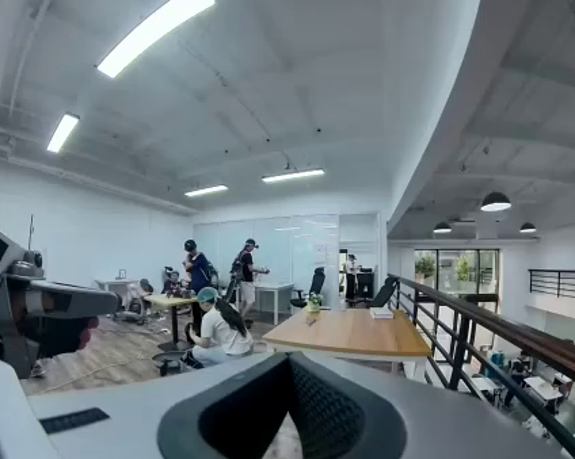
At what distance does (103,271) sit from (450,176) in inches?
336.92

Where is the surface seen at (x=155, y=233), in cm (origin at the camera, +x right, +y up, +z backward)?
(-370.5, -5.0, -522.4)

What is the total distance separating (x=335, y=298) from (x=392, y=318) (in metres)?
2.920

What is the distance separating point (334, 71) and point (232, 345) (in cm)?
363.6

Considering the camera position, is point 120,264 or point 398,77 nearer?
point 398,77

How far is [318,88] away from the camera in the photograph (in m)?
2.862

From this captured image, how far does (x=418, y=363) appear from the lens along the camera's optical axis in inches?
34.68

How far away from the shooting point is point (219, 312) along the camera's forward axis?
1844mm

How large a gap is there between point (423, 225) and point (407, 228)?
1.902 feet

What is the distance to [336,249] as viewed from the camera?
4562mm

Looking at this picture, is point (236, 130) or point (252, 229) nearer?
point (236, 130)

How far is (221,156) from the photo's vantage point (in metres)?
4.819

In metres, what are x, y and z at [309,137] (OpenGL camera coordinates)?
(0.446, 1.892, -4.052)

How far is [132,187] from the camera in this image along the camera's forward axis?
429.8 centimetres

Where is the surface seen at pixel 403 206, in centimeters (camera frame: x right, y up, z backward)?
(183.3, 39.6, -300.7)

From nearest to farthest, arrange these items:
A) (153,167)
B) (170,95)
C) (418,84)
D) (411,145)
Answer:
1. (418,84)
2. (411,145)
3. (170,95)
4. (153,167)

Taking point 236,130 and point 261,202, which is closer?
point 236,130

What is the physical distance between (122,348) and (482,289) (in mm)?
9462

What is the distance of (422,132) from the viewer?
1504 mm

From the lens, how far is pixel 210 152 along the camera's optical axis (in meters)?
4.645

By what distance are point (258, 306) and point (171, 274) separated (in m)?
2.393

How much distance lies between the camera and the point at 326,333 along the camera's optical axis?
1.263 meters

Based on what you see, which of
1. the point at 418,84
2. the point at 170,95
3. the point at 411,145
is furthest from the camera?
the point at 170,95
